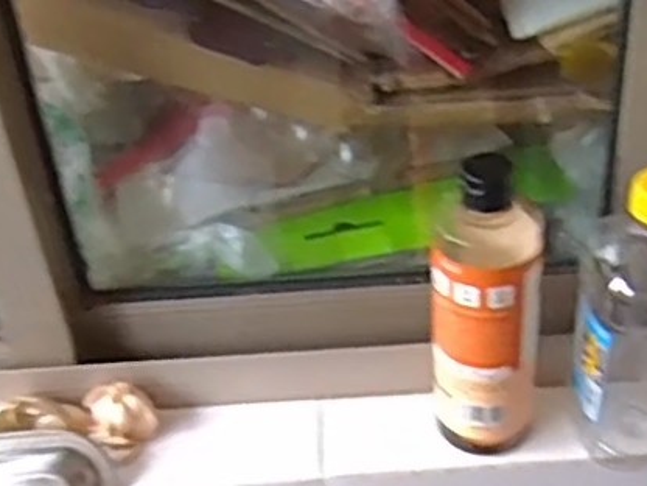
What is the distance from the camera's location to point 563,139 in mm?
776

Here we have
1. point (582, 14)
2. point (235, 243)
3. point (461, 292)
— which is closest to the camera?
point (461, 292)

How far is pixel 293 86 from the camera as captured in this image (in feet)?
2.233

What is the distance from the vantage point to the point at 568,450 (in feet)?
2.002

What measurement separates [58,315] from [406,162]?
0.283 meters

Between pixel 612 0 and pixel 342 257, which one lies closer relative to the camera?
pixel 612 0

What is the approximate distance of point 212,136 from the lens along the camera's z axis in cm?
112.9

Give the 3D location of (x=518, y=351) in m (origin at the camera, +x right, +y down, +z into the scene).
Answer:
(0.119, 0.066, 0.566)

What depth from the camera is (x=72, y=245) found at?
647 millimetres

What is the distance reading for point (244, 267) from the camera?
683 millimetres

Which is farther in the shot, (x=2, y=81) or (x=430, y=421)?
(x=430, y=421)

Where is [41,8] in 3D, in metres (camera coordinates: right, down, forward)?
(-0.189, -0.157, 0.619)

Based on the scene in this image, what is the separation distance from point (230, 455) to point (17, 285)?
185 millimetres

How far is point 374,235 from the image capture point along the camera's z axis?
2.253 feet

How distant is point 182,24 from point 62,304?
8.24 inches

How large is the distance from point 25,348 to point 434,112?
33.8 centimetres

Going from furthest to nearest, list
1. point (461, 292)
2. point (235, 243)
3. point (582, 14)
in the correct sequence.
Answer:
point (235, 243)
point (582, 14)
point (461, 292)

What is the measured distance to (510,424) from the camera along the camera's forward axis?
0.604 m

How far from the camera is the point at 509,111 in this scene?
26.92 inches

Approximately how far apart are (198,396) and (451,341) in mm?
205

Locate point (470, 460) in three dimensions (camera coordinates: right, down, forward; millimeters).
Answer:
(98, 144, 616)

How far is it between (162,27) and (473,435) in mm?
343

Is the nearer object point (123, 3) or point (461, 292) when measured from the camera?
point (461, 292)
